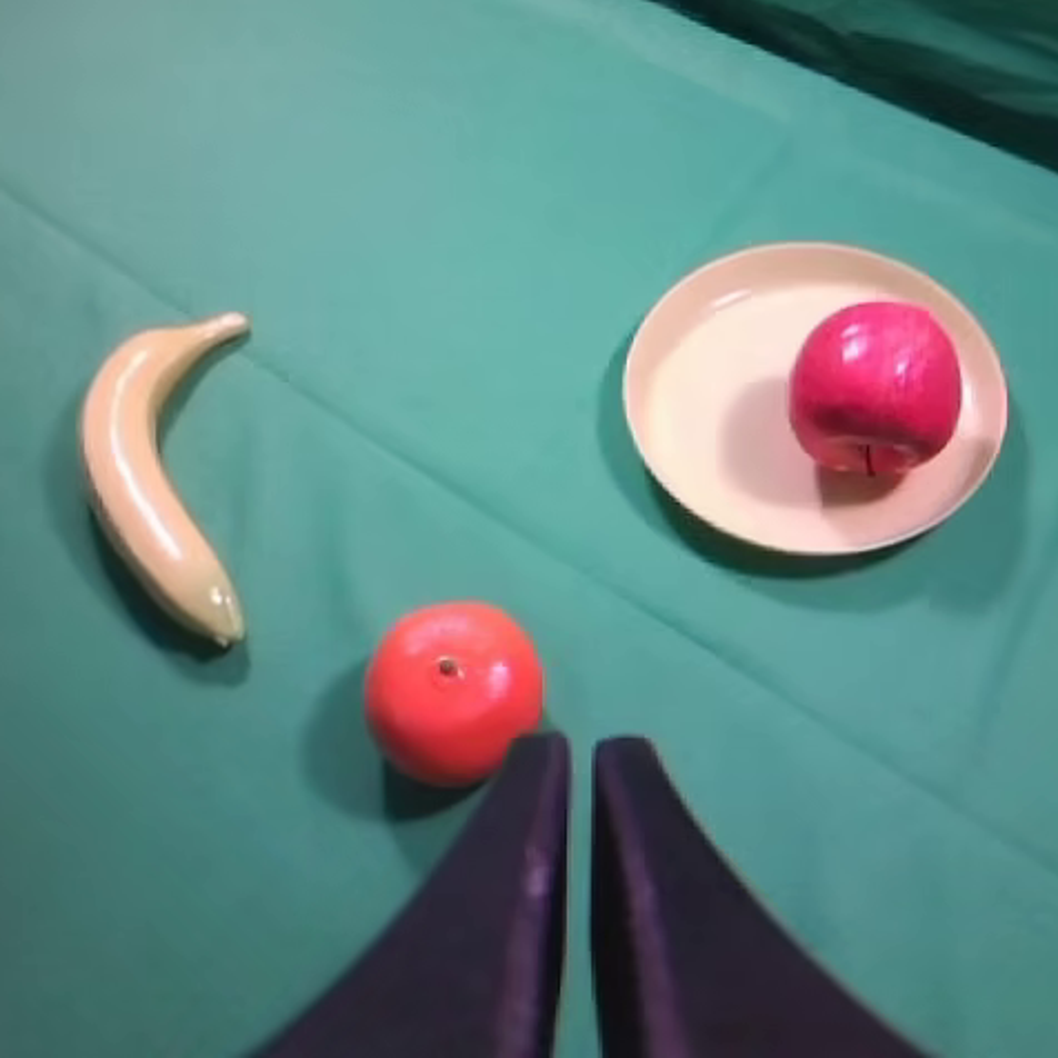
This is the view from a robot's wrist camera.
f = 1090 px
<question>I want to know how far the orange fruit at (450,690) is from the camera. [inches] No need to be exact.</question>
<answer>About 16 in from the camera.</answer>
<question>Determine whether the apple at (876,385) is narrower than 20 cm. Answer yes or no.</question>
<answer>Yes</answer>
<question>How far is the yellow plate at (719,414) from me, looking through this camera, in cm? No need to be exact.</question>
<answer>I'd estimate 53 cm.</answer>
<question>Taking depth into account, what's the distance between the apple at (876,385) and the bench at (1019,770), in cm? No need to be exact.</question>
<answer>17 cm or so.</answer>
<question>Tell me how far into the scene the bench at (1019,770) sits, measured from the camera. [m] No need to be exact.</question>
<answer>Depth: 0.45 m.</answer>
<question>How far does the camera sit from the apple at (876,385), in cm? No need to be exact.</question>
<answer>44 cm, roughly.</answer>
